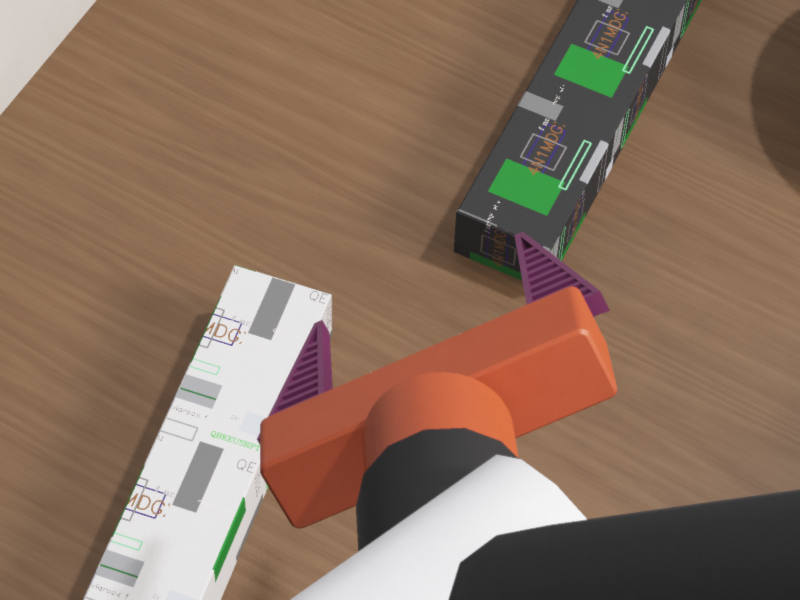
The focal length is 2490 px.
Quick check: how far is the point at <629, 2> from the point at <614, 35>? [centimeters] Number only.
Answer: 2.1
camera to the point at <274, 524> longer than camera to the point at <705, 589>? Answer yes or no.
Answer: Yes.
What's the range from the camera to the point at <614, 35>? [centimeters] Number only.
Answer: 117.5
